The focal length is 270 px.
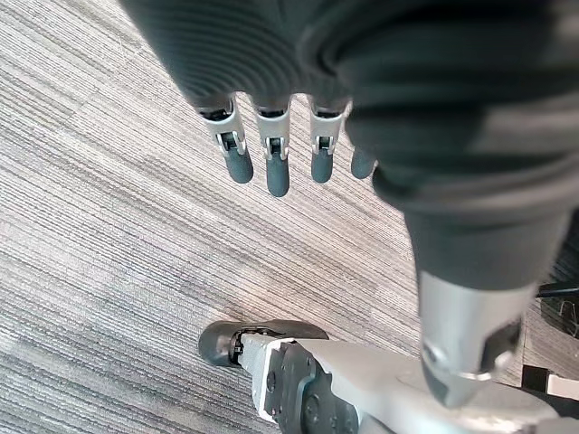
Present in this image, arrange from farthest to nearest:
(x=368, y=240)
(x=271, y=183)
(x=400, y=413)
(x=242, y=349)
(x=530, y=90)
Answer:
(x=368, y=240) > (x=242, y=349) > (x=271, y=183) > (x=400, y=413) > (x=530, y=90)

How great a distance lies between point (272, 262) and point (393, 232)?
238 mm

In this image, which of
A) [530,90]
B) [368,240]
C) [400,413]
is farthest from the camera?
[368,240]

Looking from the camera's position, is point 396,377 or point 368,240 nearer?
point 396,377

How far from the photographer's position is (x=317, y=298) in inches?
16.94

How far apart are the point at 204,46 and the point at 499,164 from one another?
0.215 feet

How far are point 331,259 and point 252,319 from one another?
6.22 inches

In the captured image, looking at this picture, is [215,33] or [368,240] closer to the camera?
[215,33]

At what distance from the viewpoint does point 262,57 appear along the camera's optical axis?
0.214ft

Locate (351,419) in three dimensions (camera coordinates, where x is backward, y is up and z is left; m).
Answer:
(-0.116, -0.084, -0.023)

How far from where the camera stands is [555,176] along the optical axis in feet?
0.14

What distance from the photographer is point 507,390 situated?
9.5 cm

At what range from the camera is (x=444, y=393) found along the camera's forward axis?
0.06m

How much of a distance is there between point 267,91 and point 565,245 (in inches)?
32.64

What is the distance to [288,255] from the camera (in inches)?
16.94

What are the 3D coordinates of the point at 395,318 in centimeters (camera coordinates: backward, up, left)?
(-46.7, -16.3, -17.0)

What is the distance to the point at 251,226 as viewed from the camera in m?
0.42

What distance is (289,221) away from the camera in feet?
1.46

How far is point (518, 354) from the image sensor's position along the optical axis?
52.9cm

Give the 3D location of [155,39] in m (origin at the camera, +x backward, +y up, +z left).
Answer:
(-0.063, 0.043, 0.033)

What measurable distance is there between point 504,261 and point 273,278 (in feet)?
1.25

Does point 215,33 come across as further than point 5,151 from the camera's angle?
No

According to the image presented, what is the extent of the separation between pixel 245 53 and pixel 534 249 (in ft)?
0.24
